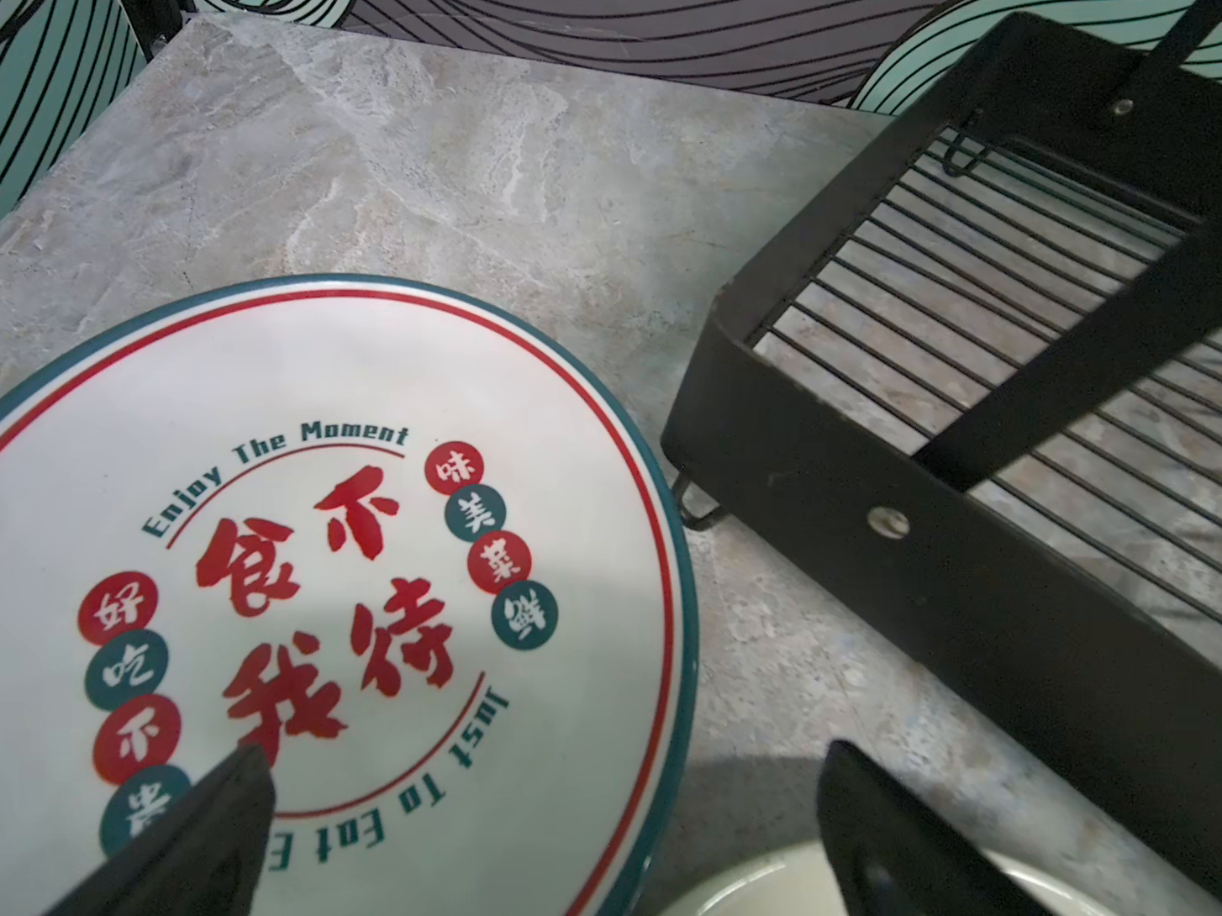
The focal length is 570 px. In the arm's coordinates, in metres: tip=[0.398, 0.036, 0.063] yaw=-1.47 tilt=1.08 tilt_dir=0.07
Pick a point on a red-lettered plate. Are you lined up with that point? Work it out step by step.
Red-lettered plate: at (238, 587)
Where the gripper would land if lowered vertically: (529, 796)
Offset right in the picture ≈ -0.080 m
Offset up in the picture ≈ 0.046 m
Picture right, in the arm's axes = (cos(yaw), sin(yaw)) = (cos(-1.47), sin(-1.47)) = (0.101, -0.995)
Picture up, in the arm's axes = (-sin(yaw), cos(yaw)) = (0.995, 0.101)
Move = offset right × picture right + offset up × picture up = -0.080 × (0.101, -0.995) + 0.046 × (0.995, 0.101) = (0.038, 0.084) m
Goal = tip + move = (0.398, 0.036) + (0.038, 0.084) = (0.436, 0.120) m
Length of the move = √(0.038² + 0.084²) = 0.092 m
Lined up (within 0.02 m)? 0.092 ≥ 0.02, so no
